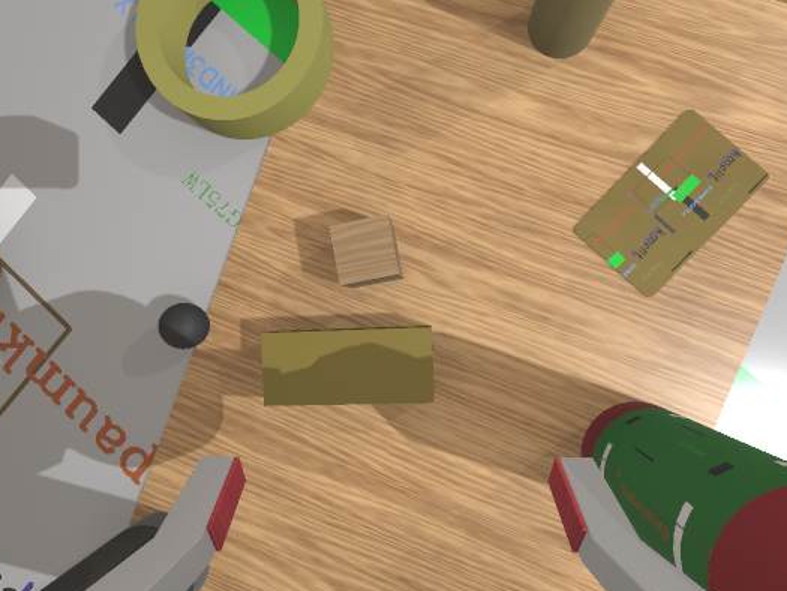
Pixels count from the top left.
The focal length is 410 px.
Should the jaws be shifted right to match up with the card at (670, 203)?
yes

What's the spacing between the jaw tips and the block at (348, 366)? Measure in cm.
around 8.9 cm

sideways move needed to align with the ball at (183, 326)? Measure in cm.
left 11.1 cm

